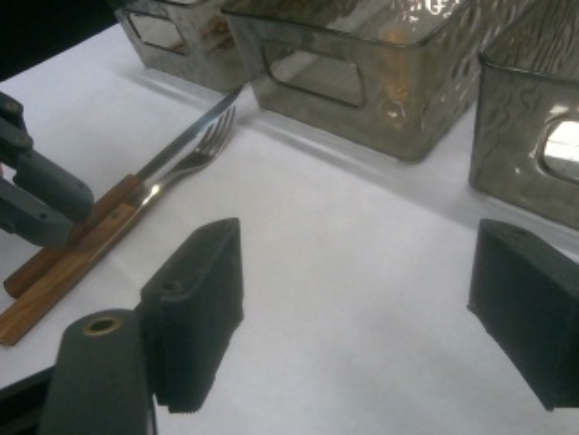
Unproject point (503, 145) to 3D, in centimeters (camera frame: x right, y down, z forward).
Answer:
(10.1, -3.4, 17.8)

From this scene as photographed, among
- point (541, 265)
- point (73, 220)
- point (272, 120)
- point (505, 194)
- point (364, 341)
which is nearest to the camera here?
point (541, 265)

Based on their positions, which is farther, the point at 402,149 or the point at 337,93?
the point at 337,93

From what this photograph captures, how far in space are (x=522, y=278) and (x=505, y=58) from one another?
5.62 inches

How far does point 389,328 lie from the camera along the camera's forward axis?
0.577 feet

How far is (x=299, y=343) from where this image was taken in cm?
18.2

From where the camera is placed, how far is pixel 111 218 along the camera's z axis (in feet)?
0.836

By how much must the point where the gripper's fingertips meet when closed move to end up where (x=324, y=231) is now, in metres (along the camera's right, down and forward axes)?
(0.002, 0.001, 0.111)

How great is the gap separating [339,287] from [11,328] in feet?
0.579

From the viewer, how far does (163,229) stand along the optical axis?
0.837 feet

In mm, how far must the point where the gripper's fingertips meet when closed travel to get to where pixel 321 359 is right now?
85

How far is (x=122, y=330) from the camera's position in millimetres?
65

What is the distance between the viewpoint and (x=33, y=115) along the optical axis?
40.4 centimetres

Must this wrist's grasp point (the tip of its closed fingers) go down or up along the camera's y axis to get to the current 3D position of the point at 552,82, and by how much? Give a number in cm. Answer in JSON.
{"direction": "up", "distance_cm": 5.9}

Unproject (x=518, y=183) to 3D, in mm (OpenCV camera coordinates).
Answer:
(113, -17, 186)

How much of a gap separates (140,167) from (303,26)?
162 mm

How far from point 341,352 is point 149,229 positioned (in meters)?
0.149

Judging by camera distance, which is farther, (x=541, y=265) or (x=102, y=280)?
(x=102, y=280)

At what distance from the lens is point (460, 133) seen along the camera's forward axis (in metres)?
0.244

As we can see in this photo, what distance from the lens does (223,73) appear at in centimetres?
32.9

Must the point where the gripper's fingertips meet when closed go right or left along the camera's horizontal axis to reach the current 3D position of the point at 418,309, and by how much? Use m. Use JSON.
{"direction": "right", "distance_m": 0.042}

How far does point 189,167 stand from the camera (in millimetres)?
284

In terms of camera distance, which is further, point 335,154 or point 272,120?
point 272,120

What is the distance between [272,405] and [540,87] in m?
0.170

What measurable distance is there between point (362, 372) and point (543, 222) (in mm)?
119

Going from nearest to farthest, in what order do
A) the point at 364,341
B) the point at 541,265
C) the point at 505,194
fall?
the point at 541,265, the point at 364,341, the point at 505,194

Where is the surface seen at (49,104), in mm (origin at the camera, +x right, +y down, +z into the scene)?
(-239, -113, 412)
